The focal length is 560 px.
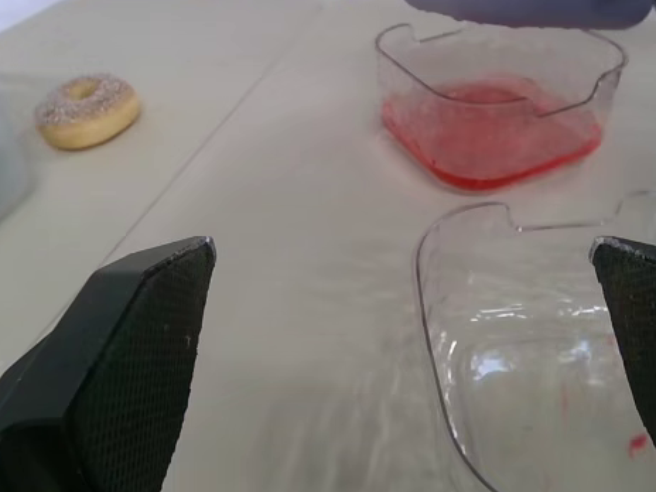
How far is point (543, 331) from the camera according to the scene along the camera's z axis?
28.5 centimetres

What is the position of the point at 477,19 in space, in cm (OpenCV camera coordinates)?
(8.7, -13.2, 31.2)

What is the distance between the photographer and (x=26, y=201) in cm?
42.0

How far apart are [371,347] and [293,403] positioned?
0.159 feet

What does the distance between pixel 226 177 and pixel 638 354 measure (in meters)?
0.360

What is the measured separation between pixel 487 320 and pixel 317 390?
9.7cm

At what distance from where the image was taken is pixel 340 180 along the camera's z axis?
39.9cm

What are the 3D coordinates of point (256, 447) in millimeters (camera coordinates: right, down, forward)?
(-32, 90, 256)

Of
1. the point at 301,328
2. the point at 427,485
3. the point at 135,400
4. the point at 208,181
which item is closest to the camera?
the point at 135,400

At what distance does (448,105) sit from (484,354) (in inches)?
5.94

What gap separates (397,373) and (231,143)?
25.7 cm

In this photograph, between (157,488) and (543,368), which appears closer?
(157,488)

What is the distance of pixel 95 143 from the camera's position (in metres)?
0.465

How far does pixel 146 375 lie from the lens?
0.237ft

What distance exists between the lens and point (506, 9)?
0.299 m

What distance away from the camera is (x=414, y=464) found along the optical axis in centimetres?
24.2

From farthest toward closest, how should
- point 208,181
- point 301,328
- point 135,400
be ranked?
1. point 208,181
2. point 301,328
3. point 135,400

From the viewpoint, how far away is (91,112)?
0.458 metres

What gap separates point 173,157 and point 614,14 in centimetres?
32.8

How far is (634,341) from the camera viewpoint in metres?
0.088

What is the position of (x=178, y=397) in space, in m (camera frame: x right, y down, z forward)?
(-0.022, 0.022, 0.083)

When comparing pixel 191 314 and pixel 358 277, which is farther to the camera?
pixel 358 277

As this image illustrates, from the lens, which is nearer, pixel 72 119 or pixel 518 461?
pixel 518 461
